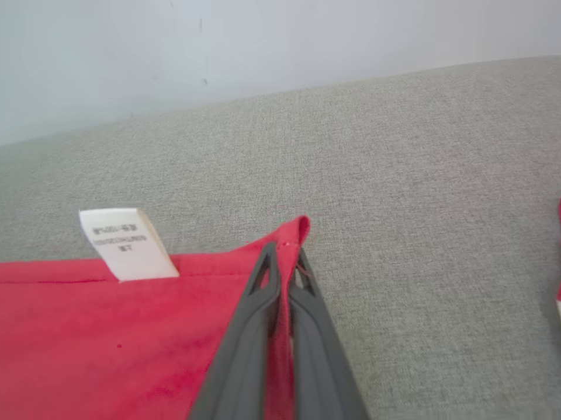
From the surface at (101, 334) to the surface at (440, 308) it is 16.8 centimeters.
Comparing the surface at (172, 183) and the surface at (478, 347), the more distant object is the surface at (172, 183).
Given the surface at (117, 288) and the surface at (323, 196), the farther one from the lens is the surface at (323, 196).
